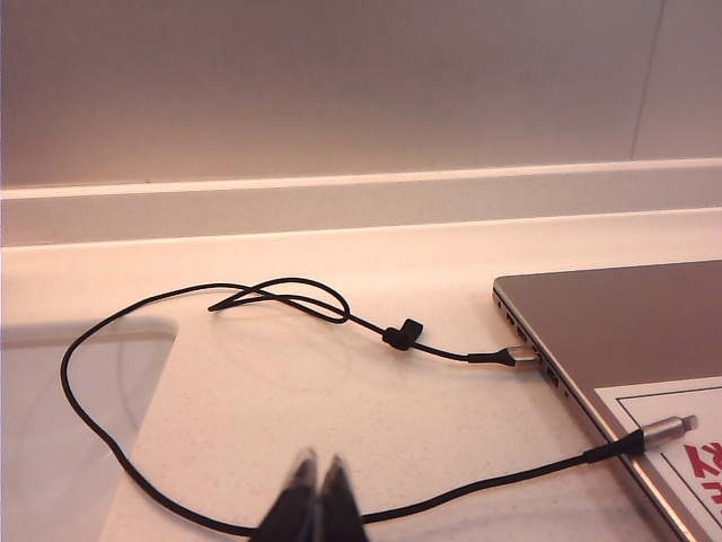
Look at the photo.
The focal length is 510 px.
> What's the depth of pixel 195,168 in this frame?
0.496 metres
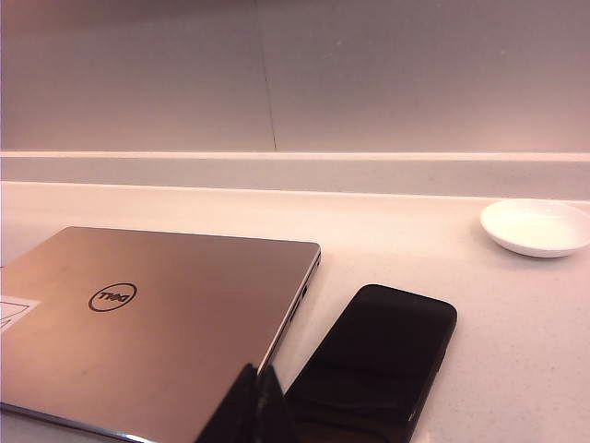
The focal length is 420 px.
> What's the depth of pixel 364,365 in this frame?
0.288 metres
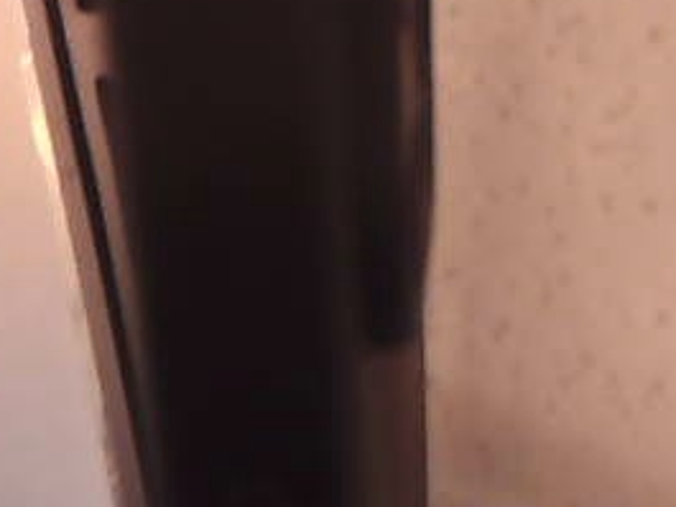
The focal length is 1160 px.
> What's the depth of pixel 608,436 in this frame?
0.106 metres
